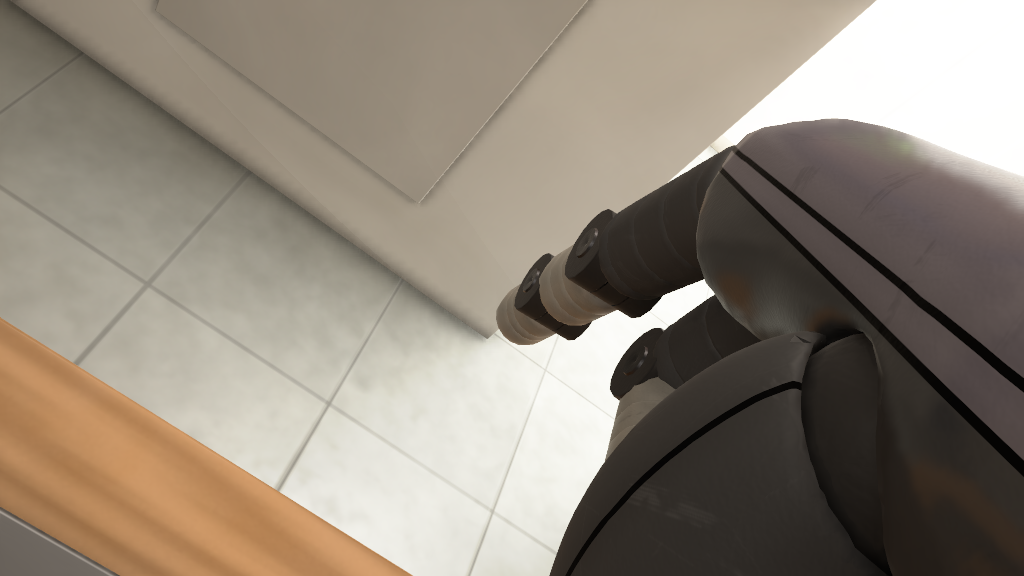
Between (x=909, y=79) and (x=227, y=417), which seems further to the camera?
(x=909, y=79)

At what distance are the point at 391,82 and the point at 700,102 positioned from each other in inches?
16.43

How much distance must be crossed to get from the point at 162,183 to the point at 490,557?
2.426 ft

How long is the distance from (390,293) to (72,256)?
0.474 meters

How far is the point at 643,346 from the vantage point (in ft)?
0.550

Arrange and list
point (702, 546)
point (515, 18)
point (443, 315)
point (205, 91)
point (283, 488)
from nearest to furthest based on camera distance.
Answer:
point (702, 546) → point (515, 18) → point (283, 488) → point (205, 91) → point (443, 315)

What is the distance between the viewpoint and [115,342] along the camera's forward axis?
1136 millimetres

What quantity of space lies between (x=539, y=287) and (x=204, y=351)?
110.6 cm

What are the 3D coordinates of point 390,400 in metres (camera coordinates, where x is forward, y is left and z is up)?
(1.325, 0.185, -0.172)

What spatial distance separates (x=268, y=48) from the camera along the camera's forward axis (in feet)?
3.984

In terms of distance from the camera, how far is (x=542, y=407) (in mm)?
1488

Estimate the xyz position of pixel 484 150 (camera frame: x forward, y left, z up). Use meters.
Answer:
(1.230, 0.039, 0.195)

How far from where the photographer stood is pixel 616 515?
83mm

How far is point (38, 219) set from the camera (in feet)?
3.813

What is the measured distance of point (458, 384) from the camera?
55.62 inches

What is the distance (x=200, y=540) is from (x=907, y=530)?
0.875 ft

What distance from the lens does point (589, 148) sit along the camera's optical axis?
1.175 meters

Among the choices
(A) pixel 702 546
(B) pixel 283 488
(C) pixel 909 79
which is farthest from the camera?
(C) pixel 909 79

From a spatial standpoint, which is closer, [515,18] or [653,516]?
[653,516]

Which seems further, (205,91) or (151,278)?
(205,91)

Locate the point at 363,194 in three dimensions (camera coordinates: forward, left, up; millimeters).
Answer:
(1356, 232, 146)

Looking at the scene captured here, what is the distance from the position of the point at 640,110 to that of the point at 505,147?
204mm

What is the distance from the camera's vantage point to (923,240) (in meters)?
0.075
